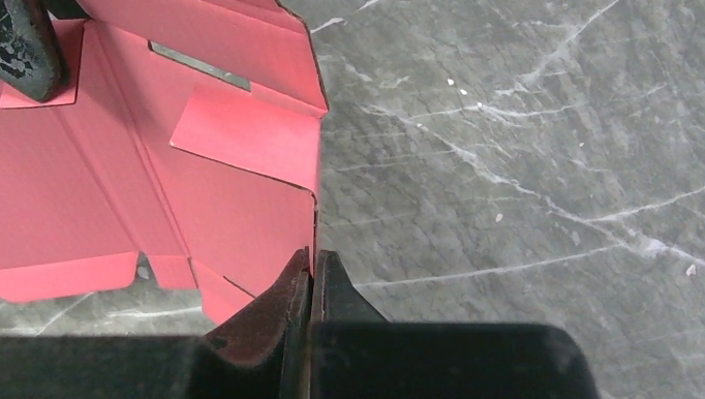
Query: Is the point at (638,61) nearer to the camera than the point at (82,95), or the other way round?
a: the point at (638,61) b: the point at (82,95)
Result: b
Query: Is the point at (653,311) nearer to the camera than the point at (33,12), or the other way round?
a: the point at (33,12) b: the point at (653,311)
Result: a
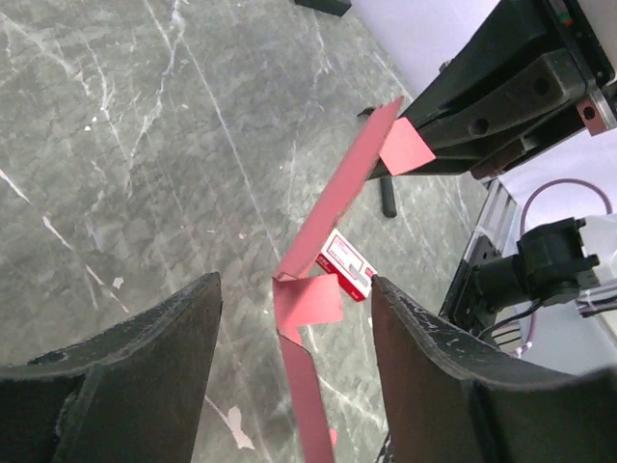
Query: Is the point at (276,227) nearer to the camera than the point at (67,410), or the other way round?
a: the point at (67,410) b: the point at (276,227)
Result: a
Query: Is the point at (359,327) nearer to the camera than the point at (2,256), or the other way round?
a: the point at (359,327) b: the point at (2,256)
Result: b
